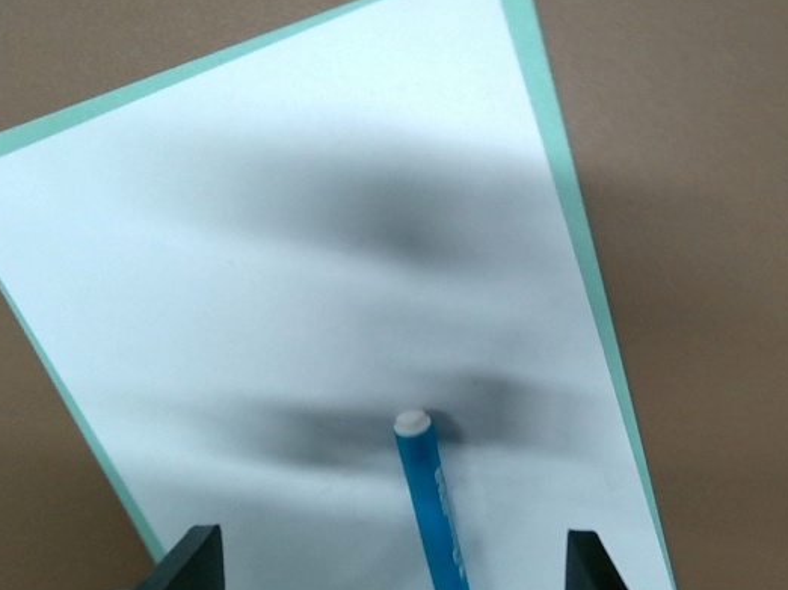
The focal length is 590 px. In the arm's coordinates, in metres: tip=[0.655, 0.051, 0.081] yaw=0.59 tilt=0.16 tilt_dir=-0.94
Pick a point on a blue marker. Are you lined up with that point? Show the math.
Blue marker: at (415, 438)
Spot straight below the gripper: (408, 432)
Error right in the picture ≈ 0.003 m
Error up in the picture ≈ -0.002 m
Picture right, in the arm's axes = (cos(yaw), sin(yaw)) = (cos(0.59), sin(0.59)) = (0.831, 0.556)
Picture up, in the arm's axes = (-sin(yaw), cos(yaw)) = (-0.556, 0.831)
Move = error right * picture right + error up * picture up = 0.003 * (0.831, 0.556) + (-0.002) * (-0.556, 0.831) = (0.004, 0.000) m
Target = tip + move = (0.655, 0.051) + (0.004, 0.000) = (0.659, 0.051) m
Length of the move = sqrt(0.004^2 + 0.000^2) = 0.004 m
Lined up (within 0.02 m)? 0.004 < 0.02, so yes
